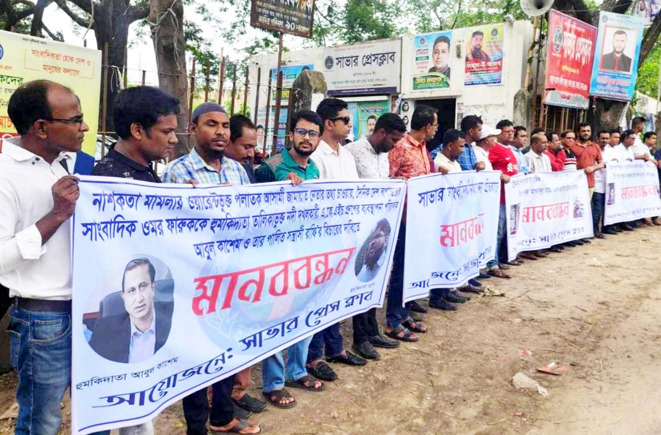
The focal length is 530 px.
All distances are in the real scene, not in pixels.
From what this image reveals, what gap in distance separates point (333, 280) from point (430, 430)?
1135 mm

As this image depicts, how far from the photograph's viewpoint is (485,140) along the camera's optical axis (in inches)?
250

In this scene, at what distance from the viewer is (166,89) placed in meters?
5.91

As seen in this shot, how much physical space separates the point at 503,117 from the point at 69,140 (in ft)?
40.4

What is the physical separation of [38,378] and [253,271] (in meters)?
1.24

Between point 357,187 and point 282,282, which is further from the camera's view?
point 357,187

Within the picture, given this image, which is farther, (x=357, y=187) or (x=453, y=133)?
(x=453, y=133)

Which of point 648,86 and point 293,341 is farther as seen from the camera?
point 648,86

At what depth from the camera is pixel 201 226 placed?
262 centimetres

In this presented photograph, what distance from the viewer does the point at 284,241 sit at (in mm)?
3178

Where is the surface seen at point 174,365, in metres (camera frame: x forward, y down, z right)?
(2.46, 0.69, -0.73)

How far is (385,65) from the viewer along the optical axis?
49.8 ft

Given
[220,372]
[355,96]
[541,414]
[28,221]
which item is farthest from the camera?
[355,96]

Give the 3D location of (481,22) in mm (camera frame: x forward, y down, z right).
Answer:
(21750, -8048, 6252)

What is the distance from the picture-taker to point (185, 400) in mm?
2670

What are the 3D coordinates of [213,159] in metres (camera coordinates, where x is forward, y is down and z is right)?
(2.89, -0.32, -0.64)

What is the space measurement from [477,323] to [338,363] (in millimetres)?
1640

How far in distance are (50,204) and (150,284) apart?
591 mm

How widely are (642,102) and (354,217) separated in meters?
19.5

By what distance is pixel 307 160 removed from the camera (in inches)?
141

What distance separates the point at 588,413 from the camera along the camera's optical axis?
3.29 metres

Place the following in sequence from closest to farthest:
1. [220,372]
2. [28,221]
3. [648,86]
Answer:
[28,221]
[220,372]
[648,86]

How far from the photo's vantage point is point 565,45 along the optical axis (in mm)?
11742
